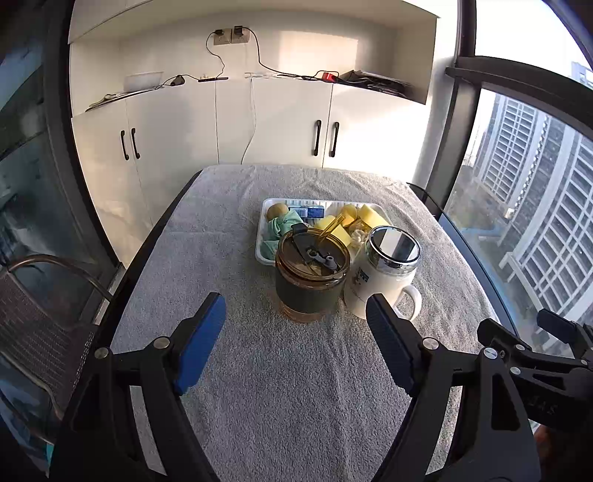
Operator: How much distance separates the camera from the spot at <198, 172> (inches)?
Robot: 25.8
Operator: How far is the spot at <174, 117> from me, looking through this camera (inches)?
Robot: 25.5
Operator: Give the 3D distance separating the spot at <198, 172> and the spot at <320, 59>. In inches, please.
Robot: 30.9
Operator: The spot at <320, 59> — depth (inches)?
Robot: 32.7
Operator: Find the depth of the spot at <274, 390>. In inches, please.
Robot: 8.9
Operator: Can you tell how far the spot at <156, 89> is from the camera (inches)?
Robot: 22.4
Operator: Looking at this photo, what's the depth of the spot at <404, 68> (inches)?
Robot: 27.9
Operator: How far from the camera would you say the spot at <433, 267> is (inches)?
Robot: 15.9
